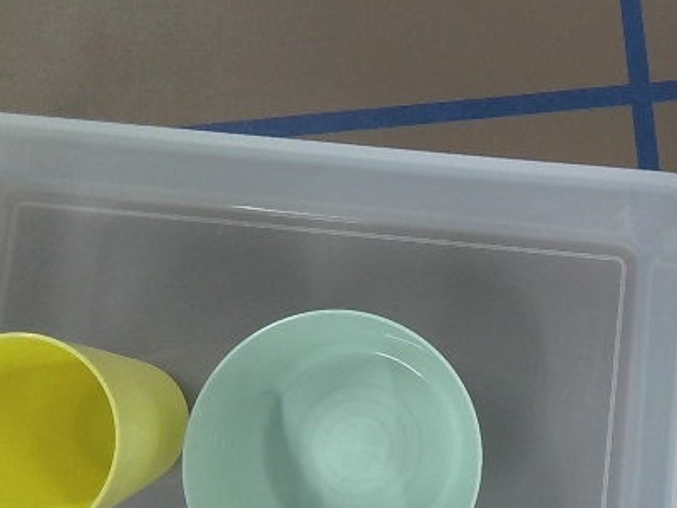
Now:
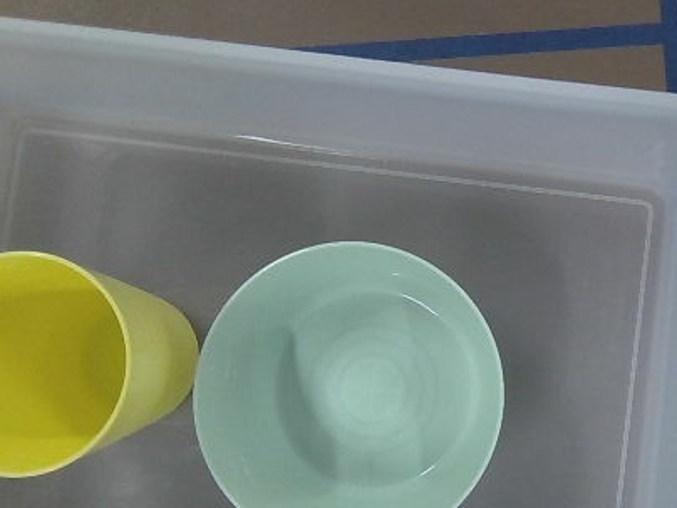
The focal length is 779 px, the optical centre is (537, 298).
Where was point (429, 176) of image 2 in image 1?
[409, 238]
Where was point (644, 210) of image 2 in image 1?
[617, 265]
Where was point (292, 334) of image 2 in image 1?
[279, 395]
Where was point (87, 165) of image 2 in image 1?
[79, 236]
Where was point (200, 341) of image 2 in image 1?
[189, 406]
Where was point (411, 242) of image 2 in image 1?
[393, 302]
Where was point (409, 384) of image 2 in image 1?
[394, 441]
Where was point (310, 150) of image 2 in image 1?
[294, 215]
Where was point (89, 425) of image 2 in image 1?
[84, 492]
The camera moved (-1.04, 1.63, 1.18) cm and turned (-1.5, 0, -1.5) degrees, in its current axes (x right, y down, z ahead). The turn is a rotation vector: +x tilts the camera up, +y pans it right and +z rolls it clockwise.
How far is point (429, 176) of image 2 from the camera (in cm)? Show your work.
Same point in image 1: (409, 238)
Lens distortion: small
Without the rotation = (409, 238) rotated by (1.5, 0, 1.5) degrees = (411, 214)
Shift in y = 214 - 176 = 38 px
Pixels from centre = 214 - 298 = -84 px
Depth = (focal length * move down - pixels from centre * move ahead) / shift = (779 * 1.63 - (-84) * 1.18) / 38 = (1269.77 - (-99.12)) / 38 = 1368.89 / 38 = 36.0 cm
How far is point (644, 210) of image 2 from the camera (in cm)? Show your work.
Same point in image 1: (617, 265)
Lens distortion: small
Without the rotation = (617, 265) rotated by (1.5, 0, 1.5) degrees = (618, 247)
Shift in y = 247 - 210 = 37 px
Pixels from centre = 247 - 298 = -51 px
Depth = (focal length * move down - pixels from centre * move ahead) / shift = (779 * 1.63 - (-51) * 1.18) / 37 = (1269.77 - (-60.18)) / 37 = 1329.95 / 37 = 35.9 cm
